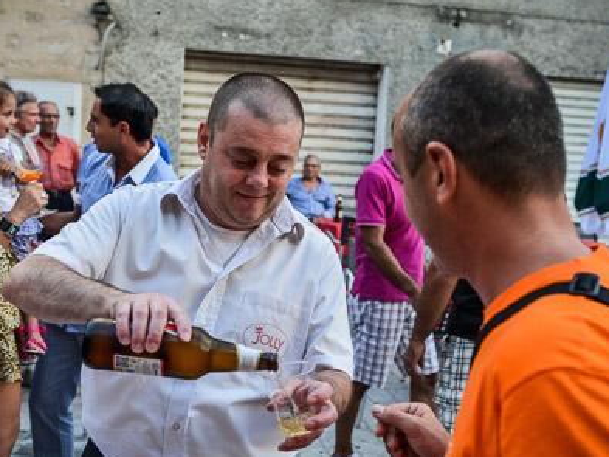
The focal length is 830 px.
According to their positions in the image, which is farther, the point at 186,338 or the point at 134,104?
the point at 134,104

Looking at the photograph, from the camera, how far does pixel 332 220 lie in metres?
10.9

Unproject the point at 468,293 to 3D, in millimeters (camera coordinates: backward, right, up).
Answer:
(-3935, 780, -309)

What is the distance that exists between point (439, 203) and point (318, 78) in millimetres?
10781

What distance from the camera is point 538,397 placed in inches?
40.7

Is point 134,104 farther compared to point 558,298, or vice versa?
point 134,104

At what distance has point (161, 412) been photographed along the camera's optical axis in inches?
80.3

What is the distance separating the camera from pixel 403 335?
5027mm

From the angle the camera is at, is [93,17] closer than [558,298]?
No

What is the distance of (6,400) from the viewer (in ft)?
10.9

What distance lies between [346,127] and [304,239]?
9855 millimetres

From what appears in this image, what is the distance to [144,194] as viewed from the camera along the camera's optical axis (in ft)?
7.42

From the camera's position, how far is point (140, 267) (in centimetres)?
215

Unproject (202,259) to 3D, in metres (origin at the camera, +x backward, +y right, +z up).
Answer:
(-2.15, -0.27, -0.08)

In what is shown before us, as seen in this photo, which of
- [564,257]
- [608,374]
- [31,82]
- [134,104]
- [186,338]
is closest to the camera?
[608,374]

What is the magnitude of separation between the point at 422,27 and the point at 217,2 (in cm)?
295

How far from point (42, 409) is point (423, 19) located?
936 cm

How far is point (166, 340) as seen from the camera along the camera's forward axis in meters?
1.76

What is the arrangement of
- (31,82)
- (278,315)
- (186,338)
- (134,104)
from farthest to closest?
(31,82), (134,104), (278,315), (186,338)

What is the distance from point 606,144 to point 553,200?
21.9 ft

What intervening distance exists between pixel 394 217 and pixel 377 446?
1.62 meters

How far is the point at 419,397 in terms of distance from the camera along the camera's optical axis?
4.92 meters

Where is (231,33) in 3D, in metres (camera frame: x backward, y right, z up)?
(-11.40, -1.00, 2.69)
